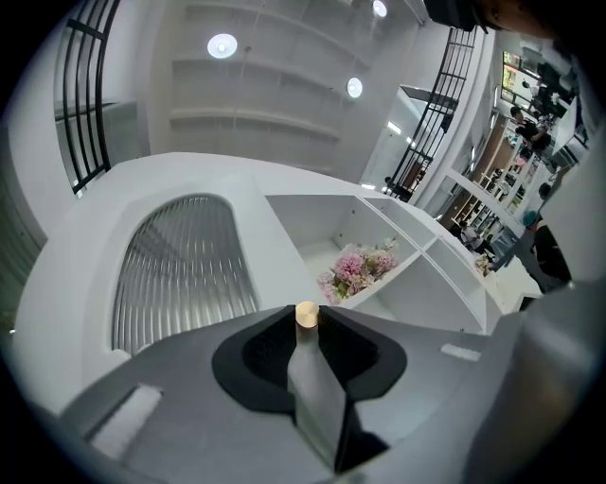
[request] Give me the depth of the spot at pixel x=351, y=215. (in feet)
[reply] 1.8 ft.
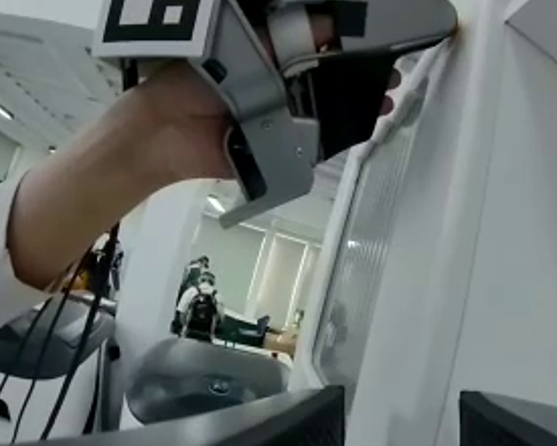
[request] Give me the depth of the spot at pixel x=462, y=272. (in feet)
[reply] 0.3 ft.
